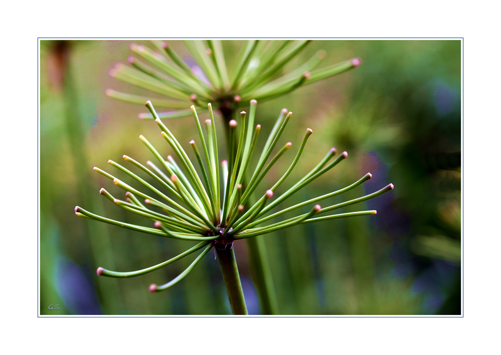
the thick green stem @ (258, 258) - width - 0.3 inches
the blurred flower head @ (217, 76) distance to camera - 7.4 inches
